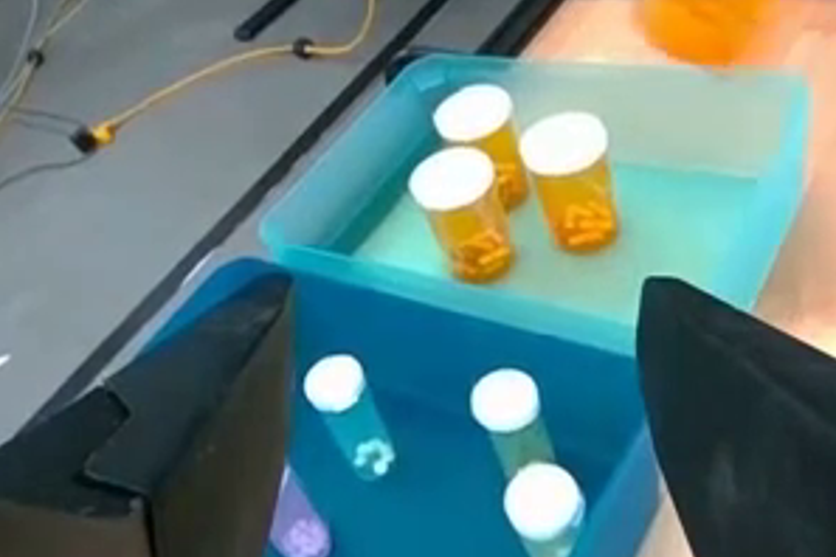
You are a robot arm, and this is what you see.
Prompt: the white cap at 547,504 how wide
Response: 0.03 meters

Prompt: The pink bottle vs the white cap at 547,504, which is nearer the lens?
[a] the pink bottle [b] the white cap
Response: [b] the white cap

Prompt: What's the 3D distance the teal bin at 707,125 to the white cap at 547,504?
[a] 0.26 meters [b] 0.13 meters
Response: [a] 0.26 meters

